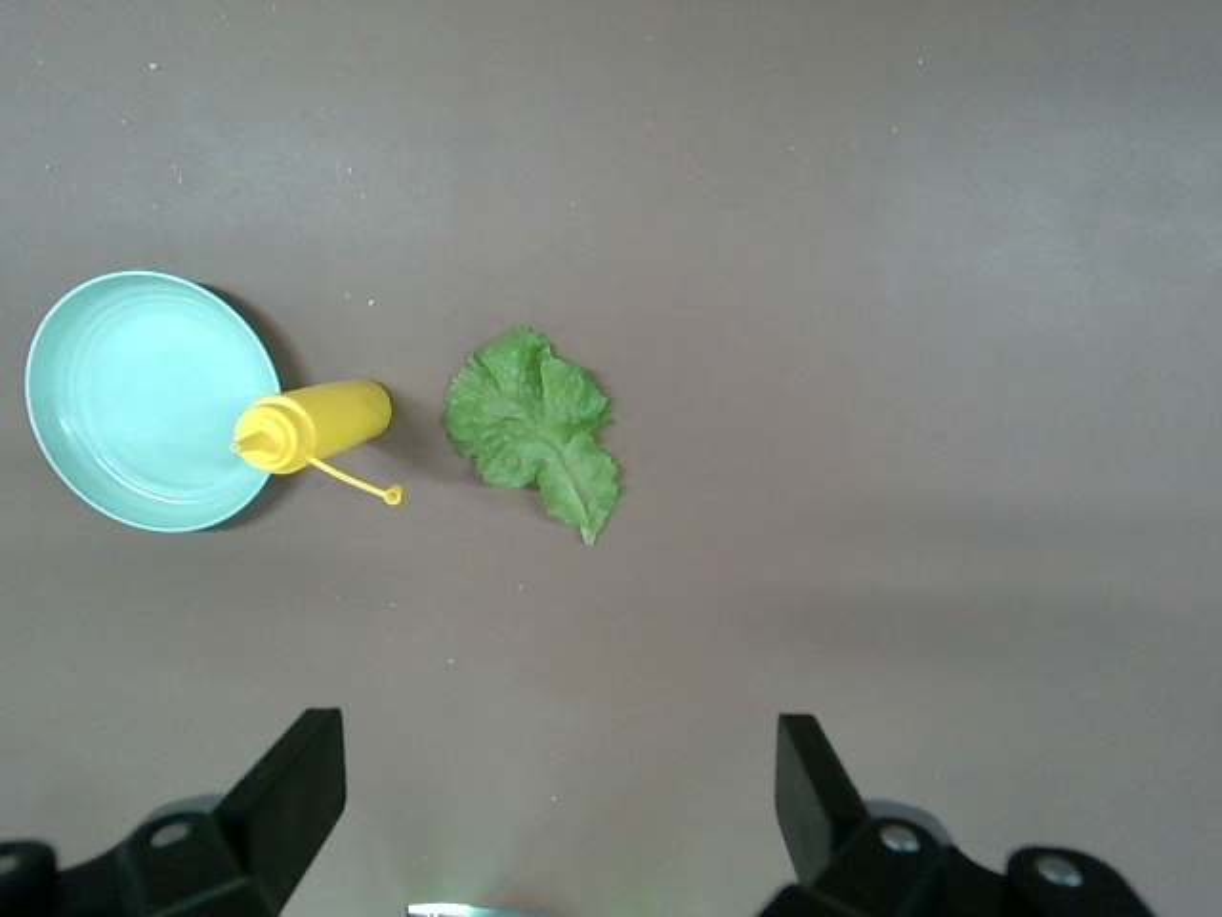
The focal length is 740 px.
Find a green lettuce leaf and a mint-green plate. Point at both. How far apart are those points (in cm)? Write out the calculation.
Green lettuce leaf: at (524, 409), depth ≈ 55.6 cm
Mint-green plate: at (146, 367), depth ≈ 57.0 cm
Gap across the image ≈ 29.9 cm
Depth gap = 57.0 - 55.6 = 1.4 cm
Straight-line distance = sqrt(gap across the image^2 + depth gap^2) = sqrt(29.9^2 + 1.4^2) = 29.9 cm
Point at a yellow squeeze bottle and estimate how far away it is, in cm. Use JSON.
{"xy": [298, 428], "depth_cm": 43.4}
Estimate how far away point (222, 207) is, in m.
0.55
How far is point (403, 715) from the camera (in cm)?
62.4
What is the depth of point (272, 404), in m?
0.44
